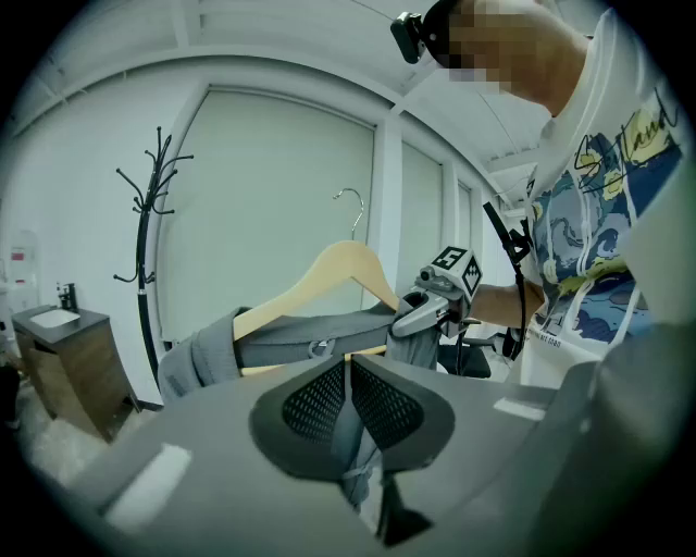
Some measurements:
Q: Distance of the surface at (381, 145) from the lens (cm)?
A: 120.2 cm.
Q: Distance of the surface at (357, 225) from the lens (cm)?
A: 126.7 cm.
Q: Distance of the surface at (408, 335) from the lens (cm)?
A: 25.7 cm.
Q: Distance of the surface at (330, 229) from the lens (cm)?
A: 117.5 cm.
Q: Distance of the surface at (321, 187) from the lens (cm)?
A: 111.6 cm.
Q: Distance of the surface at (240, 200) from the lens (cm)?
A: 90.0 cm.
